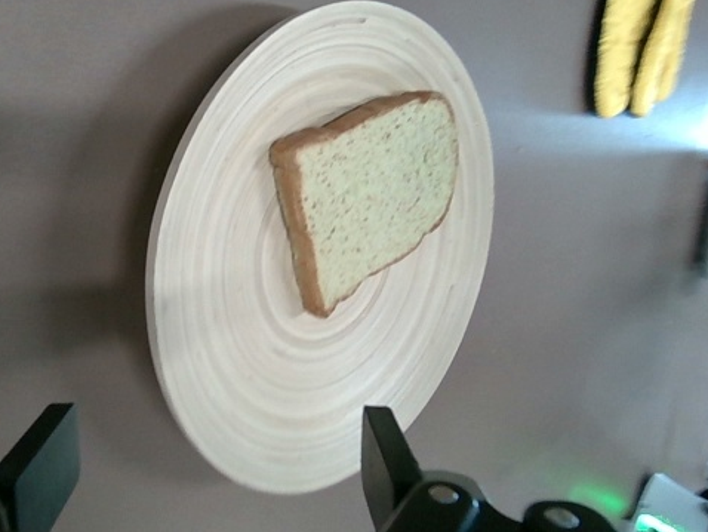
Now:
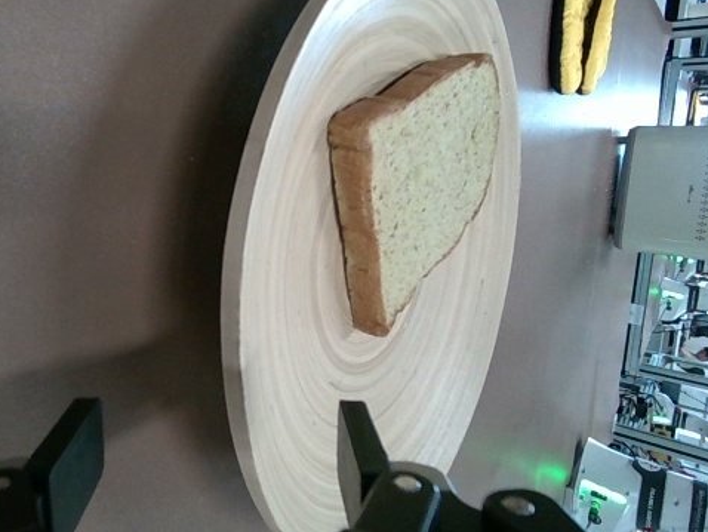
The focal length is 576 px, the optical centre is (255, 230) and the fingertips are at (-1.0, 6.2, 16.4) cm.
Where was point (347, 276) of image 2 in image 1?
[294, 267]
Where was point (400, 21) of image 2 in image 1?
[344, 68]
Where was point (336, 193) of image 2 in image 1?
[281, 201]
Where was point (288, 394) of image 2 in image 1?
[221, 348]
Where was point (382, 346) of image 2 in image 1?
[336, 329]
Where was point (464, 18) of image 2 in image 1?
[418, 62]
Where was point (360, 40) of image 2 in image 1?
[298, 84]
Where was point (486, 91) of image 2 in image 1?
[437, 122]
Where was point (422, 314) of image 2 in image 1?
[385, 308]
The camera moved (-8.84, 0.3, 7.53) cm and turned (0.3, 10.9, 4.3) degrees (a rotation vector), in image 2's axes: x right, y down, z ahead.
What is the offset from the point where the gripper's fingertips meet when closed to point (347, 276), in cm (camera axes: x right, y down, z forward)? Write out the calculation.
Same point in image 1: (294, 267)
Lens distortion: small
Without the rotation = (294, 267) rotated by (-0.3, -10.9, -4.3) degrees = (187, 271)
Disparity in x = 187 - 347 = -160 px
Pixels from centre = 187 - 255 = -68 px
Depth = (focal length * move right - pixels from centre * move ahead) / disparity = (576 * (-8.84) - (-68) * 7.53) / (-160) = (-5091.84 - (-512.04)) / (-160) = -4579.8 / (-160) = 28.6 cm
Right of the camera = (x - centre x) * depth / focal length = (347 - 255) * 28.6 / 576 = 4.6 cm
Down from the camera = (y - centre y) * depth / focal length = (276 - 230) * 28.6 / 576 = 2.3 cm
From the fingertips = (right, down, depth) - fingertips = (4.6, 2.3, 28.6) - (-1.0, 6.2, 16.4) = (5.6, -3.9, 12.2) cm
Between the fingers? no
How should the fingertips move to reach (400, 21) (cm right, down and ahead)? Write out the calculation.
Same point in image 1: (344, 68)
Lens distortion: small
Without the rotation = (344, 68) rotated by (-0.3, -10.9, -4.3) degrees = (222, 71)
Disparity in x = 222 - 400 = -178 px
Pixels from centre = 222 - 255 = -33 px
Depth = (focal length * move right - pixels from centre * move ahead) / disparity = (576 * (-8.84) - (-33) * 7.53) / (-178) = (-5091.84 - (-248.49)) / (-178) = -4843.35 / (-178) = 27.2 cm
Right of the camera = (x - centre x) * depth / focal length = (400 - 255) * 27.2 / 576 = 6.8 cm
Down from the camera = (y - centre y) * depth / focal length = (21 - 230) * 27.2 / 576 = -9.9 cm
From the fingertips = (right, down, depth) - fingertips = (6.8, -9.9, 27.2) - (-1.0, 6.2, 16.4) = (7.8, -16.1, 10.8) cm
Between the fingers? no
